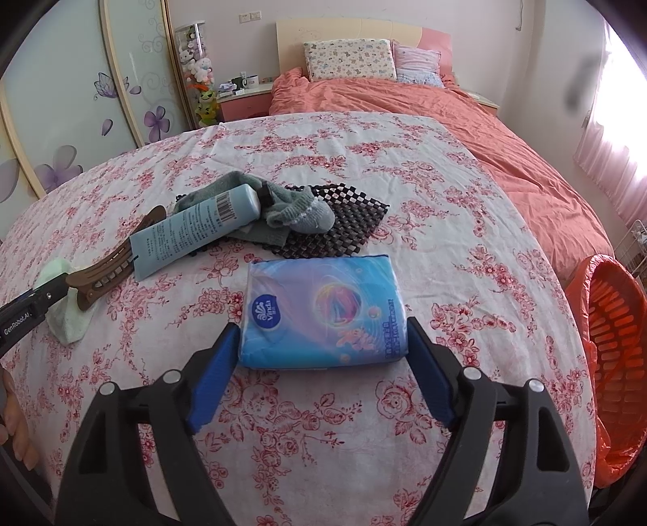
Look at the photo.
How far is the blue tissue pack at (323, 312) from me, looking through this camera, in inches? 4.1 inches
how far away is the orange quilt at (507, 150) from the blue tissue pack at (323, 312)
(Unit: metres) 1.259 metres
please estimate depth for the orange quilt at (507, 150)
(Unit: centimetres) 83.1 centimetres
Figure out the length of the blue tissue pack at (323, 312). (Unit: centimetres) 7.1 centimetres
